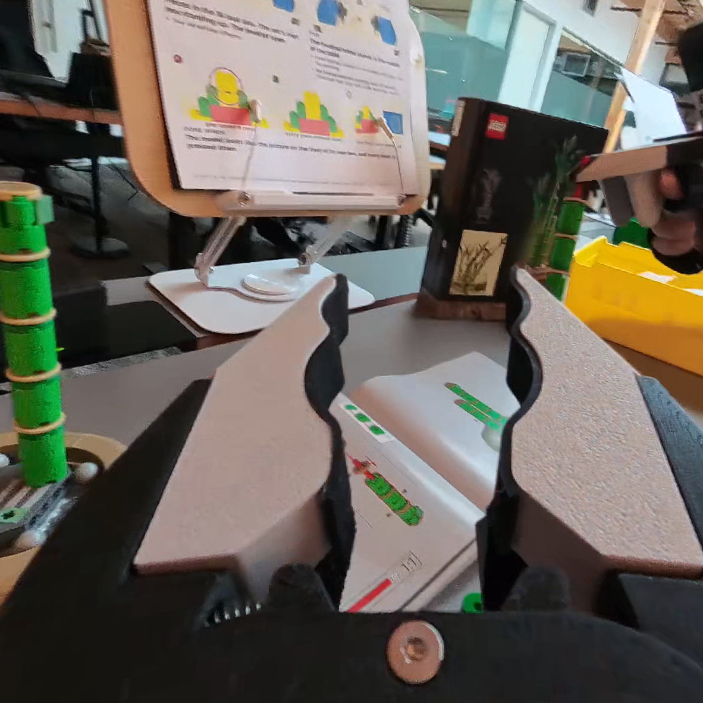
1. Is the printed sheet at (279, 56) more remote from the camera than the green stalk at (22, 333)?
yes
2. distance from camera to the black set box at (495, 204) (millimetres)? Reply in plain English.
Along the camera's viewing axis, the black set box at (495, 204) is 541 mm out.
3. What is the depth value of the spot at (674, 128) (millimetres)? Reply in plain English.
Along the camera's viewing axis, the spot at (674, 128) is 1366 mm out.
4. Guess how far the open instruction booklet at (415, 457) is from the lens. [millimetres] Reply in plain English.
Seen from the camera, the open instruction booklet at (415, 457) lies at a depth of 357 mm.
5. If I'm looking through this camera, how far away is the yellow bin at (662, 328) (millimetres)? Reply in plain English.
The yellow bin at (662, 328) lies at roughly 559 mm from the camera.
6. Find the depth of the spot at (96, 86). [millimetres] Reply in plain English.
The distance from the camera to the spot at (96, 86) comes out to 1381 mm.
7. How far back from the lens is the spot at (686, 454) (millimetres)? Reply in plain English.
The spot at (686, 454) has a depth from the camera of 70 mm.
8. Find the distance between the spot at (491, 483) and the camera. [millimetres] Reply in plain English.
The range from the camera to the spot at (491, 483) is 347 mm.
